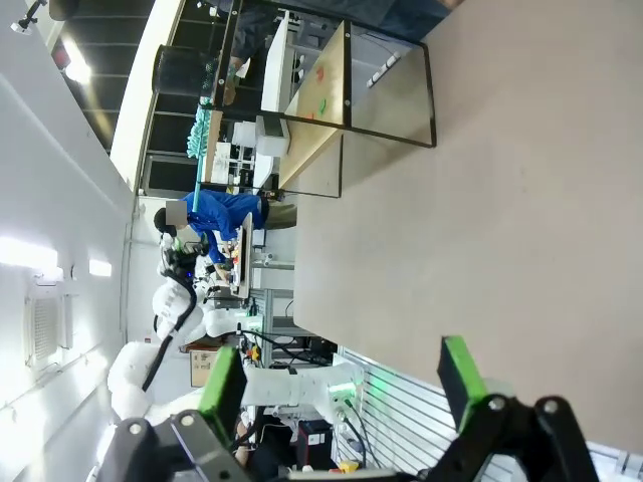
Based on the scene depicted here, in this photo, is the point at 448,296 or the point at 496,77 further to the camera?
the point at 448,296

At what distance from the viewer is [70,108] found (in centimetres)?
245.6

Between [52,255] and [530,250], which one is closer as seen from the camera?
[530,250]

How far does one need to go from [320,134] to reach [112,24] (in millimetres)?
6656

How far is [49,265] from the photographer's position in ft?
8.13

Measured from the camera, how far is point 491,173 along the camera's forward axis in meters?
0.42

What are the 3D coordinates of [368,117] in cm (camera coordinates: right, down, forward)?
(10.3, -29.5, 77.1)

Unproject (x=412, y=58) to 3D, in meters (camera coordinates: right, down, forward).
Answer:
(0.168, -0.356, 0.595)

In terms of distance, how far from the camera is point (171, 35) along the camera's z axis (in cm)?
471.8

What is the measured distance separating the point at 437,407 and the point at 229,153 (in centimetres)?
442.5

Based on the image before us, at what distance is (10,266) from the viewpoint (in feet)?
5.95

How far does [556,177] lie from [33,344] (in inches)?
126.24

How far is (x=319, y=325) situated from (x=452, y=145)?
0.65 meters

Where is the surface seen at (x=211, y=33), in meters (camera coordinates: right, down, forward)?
(-1.665, -3.230, 4.561)

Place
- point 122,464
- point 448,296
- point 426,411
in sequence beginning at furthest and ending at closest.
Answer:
point 426,411, point 448,296, point 122,464

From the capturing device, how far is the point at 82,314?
3.31 m

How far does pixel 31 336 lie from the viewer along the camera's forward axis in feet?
6.89

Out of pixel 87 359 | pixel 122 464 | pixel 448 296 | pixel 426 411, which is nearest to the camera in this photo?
pixel 122 464

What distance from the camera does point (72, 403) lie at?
109.77 inches

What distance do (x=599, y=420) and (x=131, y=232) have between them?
18.677ft

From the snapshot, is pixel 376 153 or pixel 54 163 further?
pixel 54 163

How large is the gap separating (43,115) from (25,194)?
607 millimetres

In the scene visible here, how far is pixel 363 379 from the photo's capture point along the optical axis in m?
1.00
